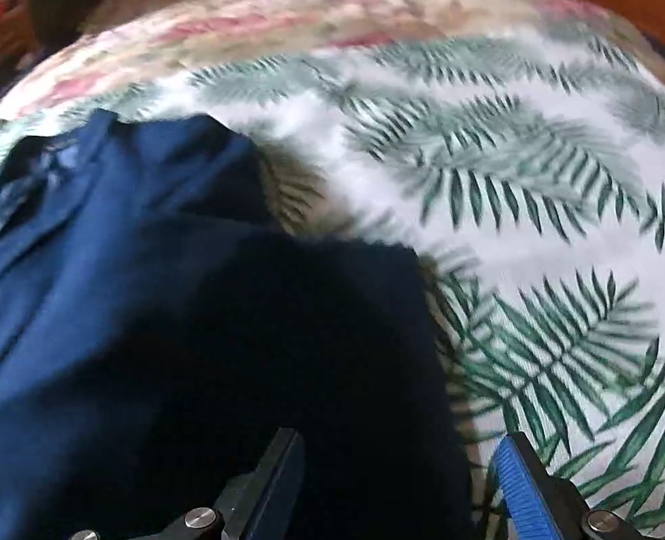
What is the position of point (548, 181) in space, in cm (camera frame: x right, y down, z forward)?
(12.9, -5.8, 22.9)

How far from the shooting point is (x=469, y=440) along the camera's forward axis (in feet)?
0.463

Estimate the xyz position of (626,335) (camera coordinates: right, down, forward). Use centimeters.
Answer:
(13.0, 2.6, 15.1)

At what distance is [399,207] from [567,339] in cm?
11.8

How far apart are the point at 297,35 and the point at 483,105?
1.212 ft

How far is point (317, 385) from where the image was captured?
14.4cm

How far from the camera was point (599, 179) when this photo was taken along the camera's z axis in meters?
0.220

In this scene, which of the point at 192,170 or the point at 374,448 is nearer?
the point at 374,448

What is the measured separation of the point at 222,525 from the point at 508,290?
15.9 centimetres

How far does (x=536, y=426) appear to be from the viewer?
0.139 metres

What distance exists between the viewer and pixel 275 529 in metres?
0.081

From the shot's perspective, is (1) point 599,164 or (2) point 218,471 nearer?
(2) point 218,471

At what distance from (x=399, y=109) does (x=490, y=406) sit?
254 mm

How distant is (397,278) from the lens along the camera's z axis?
190 millimetres

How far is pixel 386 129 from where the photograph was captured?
30.0 cm

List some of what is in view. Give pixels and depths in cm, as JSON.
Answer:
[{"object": "palm-leaf sheet", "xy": [582, 260], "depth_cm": 18.5}]

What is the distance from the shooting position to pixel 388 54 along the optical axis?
0.432m

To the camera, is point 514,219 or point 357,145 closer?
point 514,219
